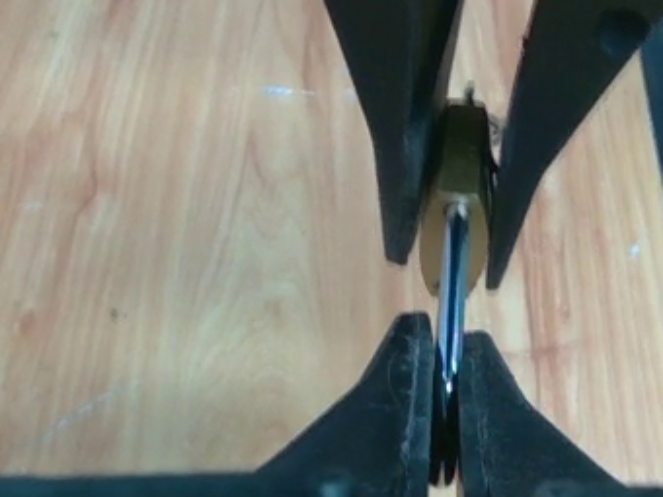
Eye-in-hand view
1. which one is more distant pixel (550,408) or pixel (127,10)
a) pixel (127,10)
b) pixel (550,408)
a
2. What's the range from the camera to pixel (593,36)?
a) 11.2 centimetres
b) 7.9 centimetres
a
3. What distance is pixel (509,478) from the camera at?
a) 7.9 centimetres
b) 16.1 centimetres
a
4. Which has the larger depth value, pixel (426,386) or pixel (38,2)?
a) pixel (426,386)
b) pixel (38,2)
b
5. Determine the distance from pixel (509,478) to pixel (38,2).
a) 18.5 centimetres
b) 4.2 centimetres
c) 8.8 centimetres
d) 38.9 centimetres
d
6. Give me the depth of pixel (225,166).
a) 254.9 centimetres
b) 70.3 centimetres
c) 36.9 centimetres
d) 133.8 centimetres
c
